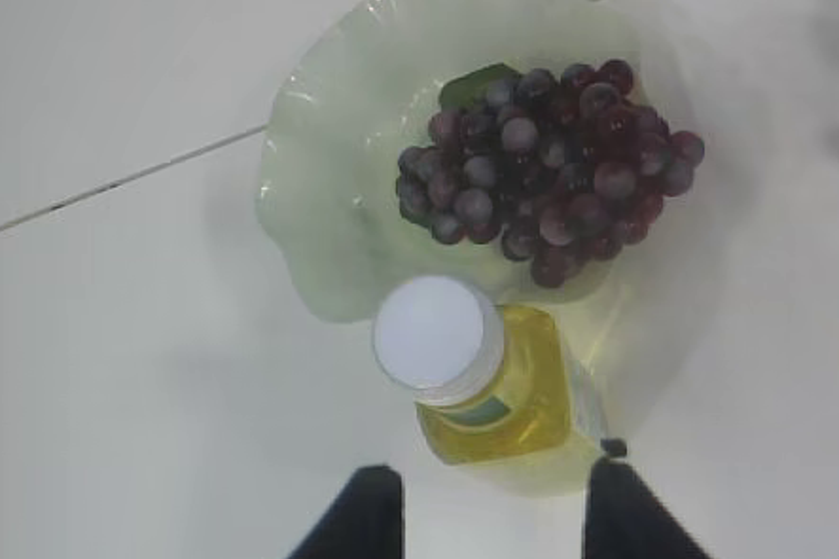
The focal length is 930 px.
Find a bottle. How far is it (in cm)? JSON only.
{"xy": [504, 400], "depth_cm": 32.9}
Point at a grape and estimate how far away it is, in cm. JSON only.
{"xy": [517, 135], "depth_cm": 45.0}
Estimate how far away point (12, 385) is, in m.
0.587
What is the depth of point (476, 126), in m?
0.472
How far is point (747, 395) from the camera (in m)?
0.459
